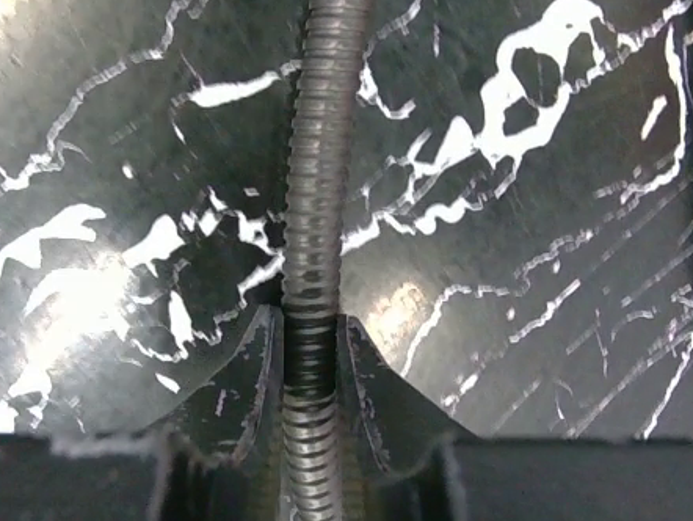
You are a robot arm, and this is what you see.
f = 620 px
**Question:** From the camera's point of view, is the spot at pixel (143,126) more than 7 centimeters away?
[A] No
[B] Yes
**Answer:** B

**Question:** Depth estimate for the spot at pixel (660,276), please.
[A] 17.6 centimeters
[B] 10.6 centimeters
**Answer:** A

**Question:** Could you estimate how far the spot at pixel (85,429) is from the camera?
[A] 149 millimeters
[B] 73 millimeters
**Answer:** A

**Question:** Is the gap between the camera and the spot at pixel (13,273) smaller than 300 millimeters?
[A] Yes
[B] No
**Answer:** A

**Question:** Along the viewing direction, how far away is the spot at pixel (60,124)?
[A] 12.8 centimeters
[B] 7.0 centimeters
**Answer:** A

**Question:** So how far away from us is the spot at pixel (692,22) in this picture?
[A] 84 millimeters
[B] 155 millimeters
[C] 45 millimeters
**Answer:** B

